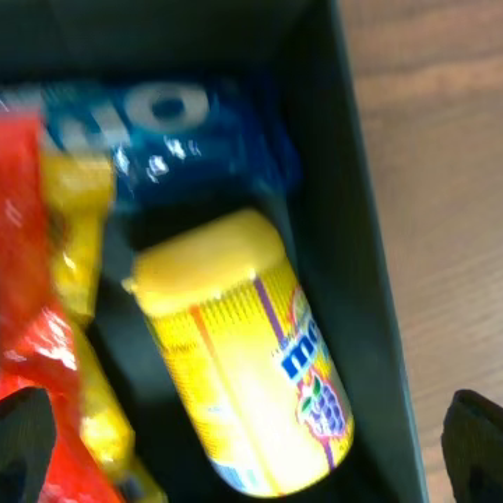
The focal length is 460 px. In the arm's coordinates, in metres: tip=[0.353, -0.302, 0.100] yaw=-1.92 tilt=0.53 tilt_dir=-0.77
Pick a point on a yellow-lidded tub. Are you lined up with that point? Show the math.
Yellow-lidded tub: at (215, 287)
Spot straight below the gripper: (206, 362)
Error right in the picture ≈ 0.002 m
Error up in the picture ≈ 0.024 m
Picture right, in the arm's axes = (cos(yaw), sin(yaw)) = (cos(-1.92), sin(-1.92)) = (-0.342, -0.940)
Picture up, in the arm's axes = (-sin(yaw), cos(yaw)) = (0.940, -0.342)
Move = error right * picture right + error up * picture up = 0.002 * (-0.342, -0.940) + 0.024 * (0.940, -0.342) = (0.022, -0.010) m
Target = tip + move = (0.353, -0.302) + (0.022, -0.010) = (0.375, -0.312) m
Length of the move = sqrt(0.022^2 + (-0.010)^2) = 0.024 m
Lined up (within 0.02 m)? 0.024 >= 0.02, so no
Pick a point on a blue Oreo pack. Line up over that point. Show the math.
Blue Oreo pack: at (190, 133)
Spot straight below the gripper: (206, 362)
Error right in the picture ≈ -0.005 m
Error up in the picture ≈ 0.076 m
Picture right, in the arm's axes = (cos(yaw), sin(yaw)) = (cos(-1.92), sin(-1.92)) = (-0.342, -0.940)
Picture up, in the arm's axes = (-sin(yaw), cos(yaw)) = (0.940, -0.342)
Move = error right * picture right + error up * picture up = -0.005 * (-0.342, -0.940) + 0.076 * (0.940, -0.342) = (0.073, -0.021) m
Target = tip + move = (0.353, -0.302) + (0.073, -0.021) = (0.426, -0.323) m
Length of the move = sqrt(0.073^2 + (-0.021)^2) = 0.076 m
Lined up before moving (within 0.02 m)? 0.076 >= 0.02, so no
